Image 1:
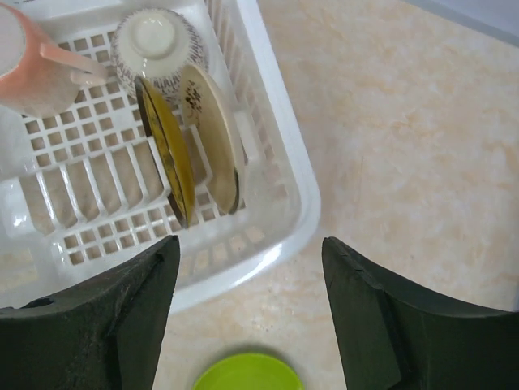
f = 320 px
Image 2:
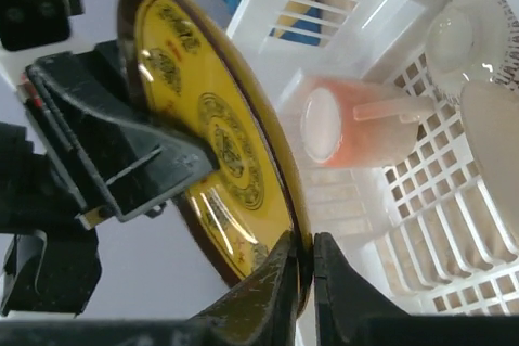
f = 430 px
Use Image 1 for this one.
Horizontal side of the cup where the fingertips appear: right
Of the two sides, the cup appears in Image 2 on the right.
